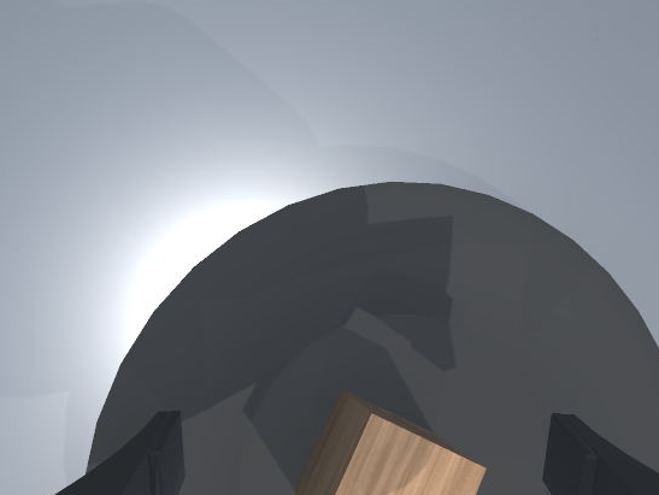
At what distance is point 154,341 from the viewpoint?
11.1cm

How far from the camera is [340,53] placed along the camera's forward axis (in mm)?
145

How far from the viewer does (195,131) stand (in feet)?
0.44

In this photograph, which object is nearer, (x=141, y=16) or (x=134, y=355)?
(x=134, y=355)

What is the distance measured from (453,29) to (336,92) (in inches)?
1.68

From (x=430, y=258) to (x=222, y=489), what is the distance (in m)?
0.08

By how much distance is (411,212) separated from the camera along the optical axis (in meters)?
0.13

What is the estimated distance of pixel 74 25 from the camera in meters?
0.13

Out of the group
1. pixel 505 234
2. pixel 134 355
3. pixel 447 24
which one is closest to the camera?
pixel 134 355

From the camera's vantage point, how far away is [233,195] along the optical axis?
13.5 centimetres

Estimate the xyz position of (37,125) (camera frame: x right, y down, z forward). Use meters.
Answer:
(-0.075, -0.031, 0.127)

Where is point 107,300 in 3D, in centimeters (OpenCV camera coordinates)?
(-5.7, 1.4, 12.6)

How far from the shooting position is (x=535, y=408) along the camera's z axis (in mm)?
141

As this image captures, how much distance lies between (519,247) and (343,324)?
0.05m

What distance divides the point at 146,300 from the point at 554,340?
111 millimetres

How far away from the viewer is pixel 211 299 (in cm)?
11.6

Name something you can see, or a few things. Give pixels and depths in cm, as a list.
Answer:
- plate (401, 339): 13.6 cm
- block (384, 484): 10.2 cm
